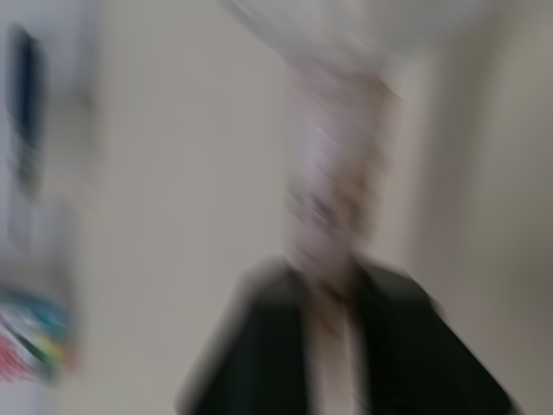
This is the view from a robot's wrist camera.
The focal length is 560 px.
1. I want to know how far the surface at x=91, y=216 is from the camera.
approx. 19.3 inches
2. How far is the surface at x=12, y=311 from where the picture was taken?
approx. 18.7 inches
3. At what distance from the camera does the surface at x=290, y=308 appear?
approx. 3.0 inches
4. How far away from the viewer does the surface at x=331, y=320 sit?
approx. 3.7 inches
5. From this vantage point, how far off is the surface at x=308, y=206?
approx. 3.6 inches
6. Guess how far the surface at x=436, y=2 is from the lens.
approx. 3.7 inches
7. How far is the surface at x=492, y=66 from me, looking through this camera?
approx. 4.6 inches
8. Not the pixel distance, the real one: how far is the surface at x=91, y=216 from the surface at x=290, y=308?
approx. 17.5 inches
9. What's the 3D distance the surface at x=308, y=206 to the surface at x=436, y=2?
approx. 1.6 inches
